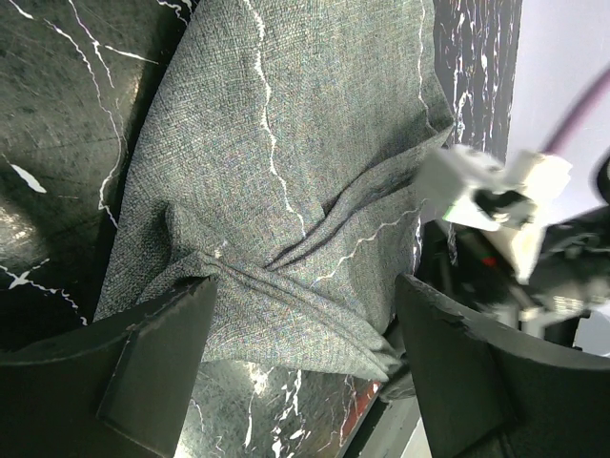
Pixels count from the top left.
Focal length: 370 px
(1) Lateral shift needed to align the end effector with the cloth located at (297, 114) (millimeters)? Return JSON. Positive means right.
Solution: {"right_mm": -3}
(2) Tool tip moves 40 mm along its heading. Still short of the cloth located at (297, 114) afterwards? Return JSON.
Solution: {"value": true}
